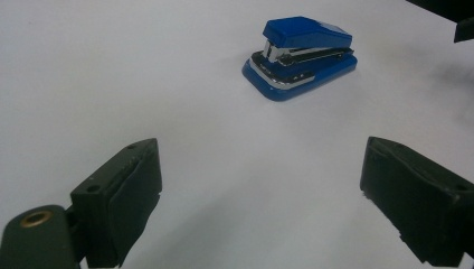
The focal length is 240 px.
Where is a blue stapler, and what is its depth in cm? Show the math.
Pixel: (305, 57)
Endpoints: (245, 75), (343, 30)
Apparent size = sqrt((343 - 245)^2 + (75 - 30)^2) = 108 px
Physical size ≈ 10.7 cm
Distance from the camera = focal length * physical size / apparent size = 240 * 10.7 / 108 = 23.8 cm
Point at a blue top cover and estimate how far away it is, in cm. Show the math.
Pixel: (296, 31)
Endpoints: (307, 18), (307, 47)
Apparent size = 47 - 18 = 29 px
Physical size ≈ 2.5 cm
Distance from the camera = focal length * physical size / apparent size = 240 * 2.5 / 29 = 20.7 cm
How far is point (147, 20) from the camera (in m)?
0.273
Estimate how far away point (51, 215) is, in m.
0.060
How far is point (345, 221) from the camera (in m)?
0.156
